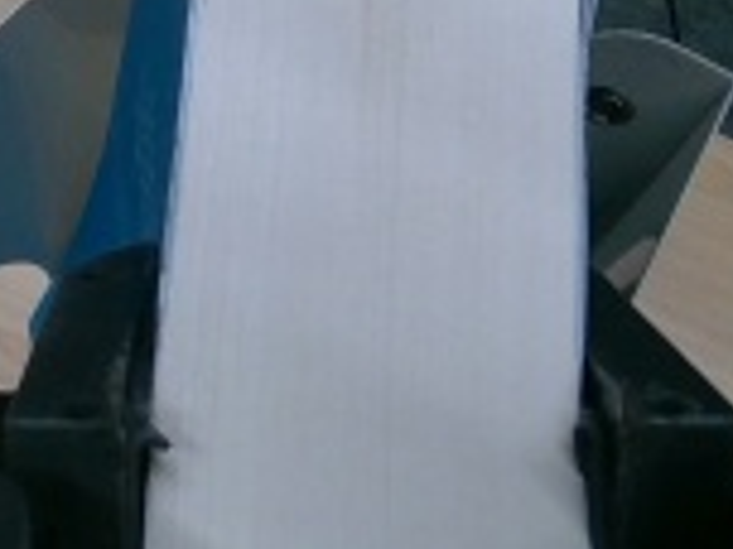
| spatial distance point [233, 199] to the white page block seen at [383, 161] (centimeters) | 1.2 |
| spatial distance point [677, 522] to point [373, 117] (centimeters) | 3.6 |
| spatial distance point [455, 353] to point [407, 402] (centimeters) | 0.5 |
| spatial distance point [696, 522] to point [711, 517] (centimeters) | 0.1 |
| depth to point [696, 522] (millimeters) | 77 |
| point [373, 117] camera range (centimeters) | 8.1 |
